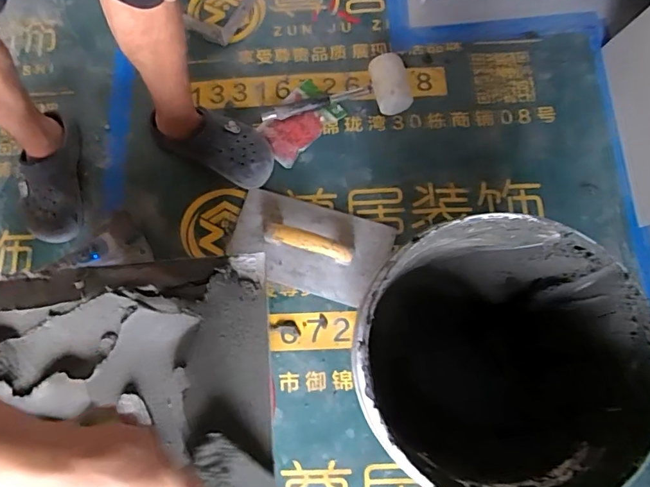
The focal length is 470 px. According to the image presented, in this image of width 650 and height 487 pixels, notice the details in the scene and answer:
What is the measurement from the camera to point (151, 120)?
3.186ft

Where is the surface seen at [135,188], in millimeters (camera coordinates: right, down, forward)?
(-385, -112, 944)

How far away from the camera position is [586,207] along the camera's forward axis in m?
0.85

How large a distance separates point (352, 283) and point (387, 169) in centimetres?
23.7

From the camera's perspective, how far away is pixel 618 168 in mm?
908

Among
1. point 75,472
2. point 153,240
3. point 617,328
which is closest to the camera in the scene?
point 75,472

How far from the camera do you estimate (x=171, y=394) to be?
0.47 m

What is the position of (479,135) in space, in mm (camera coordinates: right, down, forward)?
(299, -210, 929)

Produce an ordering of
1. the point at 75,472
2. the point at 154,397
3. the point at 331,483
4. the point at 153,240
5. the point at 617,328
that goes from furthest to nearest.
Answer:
the point at 153,240, the point at 331,483, the point at 617,328, the point at 154,397, the point at 75,472

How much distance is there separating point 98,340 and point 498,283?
1.664 feet

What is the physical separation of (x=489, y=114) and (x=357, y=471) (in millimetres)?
707

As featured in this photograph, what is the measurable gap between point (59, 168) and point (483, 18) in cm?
91.9

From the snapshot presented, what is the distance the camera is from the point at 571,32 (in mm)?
958

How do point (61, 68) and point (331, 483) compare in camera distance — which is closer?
point (331, 483)

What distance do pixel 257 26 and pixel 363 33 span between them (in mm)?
226

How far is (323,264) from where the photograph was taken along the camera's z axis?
87.0cm

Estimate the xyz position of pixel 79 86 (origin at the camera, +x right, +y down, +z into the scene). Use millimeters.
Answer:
(-523, -335, 987)

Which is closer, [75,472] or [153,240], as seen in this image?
[75,472]

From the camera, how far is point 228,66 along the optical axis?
99.0cm

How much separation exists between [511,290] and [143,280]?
0.47 m

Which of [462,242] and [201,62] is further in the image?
[201,62]

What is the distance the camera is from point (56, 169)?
34.19 inches

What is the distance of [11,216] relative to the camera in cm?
91.4
